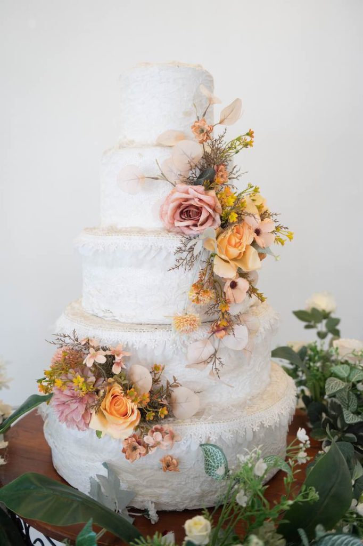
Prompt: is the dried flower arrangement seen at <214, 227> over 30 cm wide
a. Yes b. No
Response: b.

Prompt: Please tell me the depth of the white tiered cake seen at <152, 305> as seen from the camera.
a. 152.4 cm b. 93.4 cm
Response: b.

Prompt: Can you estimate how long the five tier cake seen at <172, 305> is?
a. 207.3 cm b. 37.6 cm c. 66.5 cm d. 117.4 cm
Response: c.

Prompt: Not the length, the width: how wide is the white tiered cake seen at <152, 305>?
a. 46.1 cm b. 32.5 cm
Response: b.

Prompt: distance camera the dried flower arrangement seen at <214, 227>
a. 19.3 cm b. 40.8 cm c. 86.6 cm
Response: c.

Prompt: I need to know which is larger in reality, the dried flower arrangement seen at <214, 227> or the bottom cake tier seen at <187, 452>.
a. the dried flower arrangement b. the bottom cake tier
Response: a.

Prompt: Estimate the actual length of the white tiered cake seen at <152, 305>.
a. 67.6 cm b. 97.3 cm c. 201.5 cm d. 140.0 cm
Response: a.

